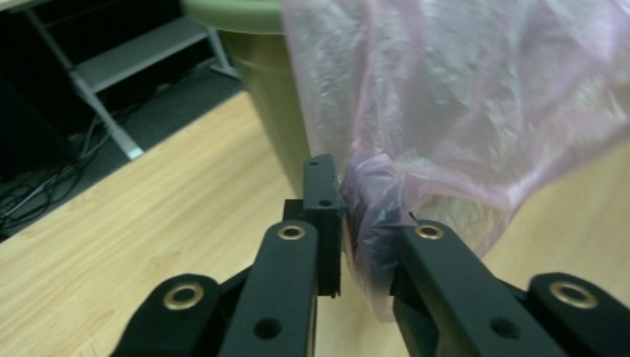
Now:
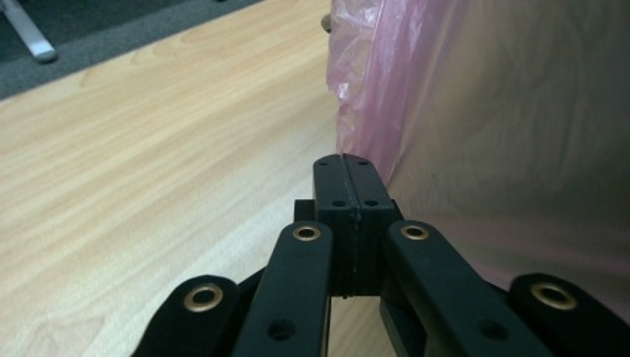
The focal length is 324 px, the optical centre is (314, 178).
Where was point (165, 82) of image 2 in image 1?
[206, 138]
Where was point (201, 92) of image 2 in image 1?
[226, 139]
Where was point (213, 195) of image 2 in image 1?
[233, 189]
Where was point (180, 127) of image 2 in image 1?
[215, 159]
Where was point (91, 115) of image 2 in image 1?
[167, 163]
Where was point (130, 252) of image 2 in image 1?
[190, 222]
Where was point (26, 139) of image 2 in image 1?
[136, 181]
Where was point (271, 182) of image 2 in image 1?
[265, 177]
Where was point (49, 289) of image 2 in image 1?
[153, 243]
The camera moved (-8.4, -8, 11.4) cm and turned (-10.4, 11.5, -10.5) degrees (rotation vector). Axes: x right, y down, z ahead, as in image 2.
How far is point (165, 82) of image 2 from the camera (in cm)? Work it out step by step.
Same point in image 1: (206, 138)
Lens distortion: small
Corrected for the turn = (206, 138) rotated by (10.4, -11.5, 10.5) degrees = (137, 41)
Disparity in y = 41 - 82 = -41 px
Pixels from centre = 41 - 178 = -137 px
Depth = (focal length * move down - pixels from centre * move ahead) / disparity = (324 * (-8) - (-137) * 11.4) / (-41) = (-2592 - (-1561.8)) / (-41) = -1030.2 / (-41) = 25.1 cm
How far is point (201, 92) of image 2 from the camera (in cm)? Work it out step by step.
Same point in image 1: (226, 139)
Lens distortion: small
Corrected for the turn = (226, 139) rotated by (10.4, -11.5, 10.5) degrees = (161, 48)
Disparity in y = 48 - 92 = -44 px
Pixels from centre = 48 - 178 = -130 px
Depth = (focal length * move down - pixels from centre * move ahead) / disparity = (324 * (-8) - (-130) * 11.4) / (-44) = (-2592 - (-1482)) / (-44) = -1110 / (-44) = 25.2 cm
